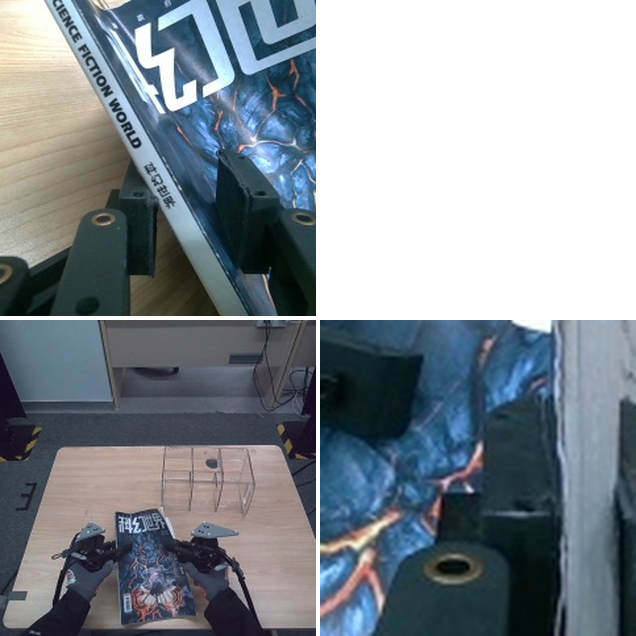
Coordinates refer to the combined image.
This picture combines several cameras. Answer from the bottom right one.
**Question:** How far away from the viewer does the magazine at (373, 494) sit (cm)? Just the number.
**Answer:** 18.4

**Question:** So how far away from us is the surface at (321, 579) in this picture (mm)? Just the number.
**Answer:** 178

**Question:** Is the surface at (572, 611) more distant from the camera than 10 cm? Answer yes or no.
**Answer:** No

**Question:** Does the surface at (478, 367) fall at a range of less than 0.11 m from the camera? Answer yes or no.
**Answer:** No

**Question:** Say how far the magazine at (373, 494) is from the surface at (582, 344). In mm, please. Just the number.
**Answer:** 112

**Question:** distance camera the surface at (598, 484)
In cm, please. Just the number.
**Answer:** 8.7

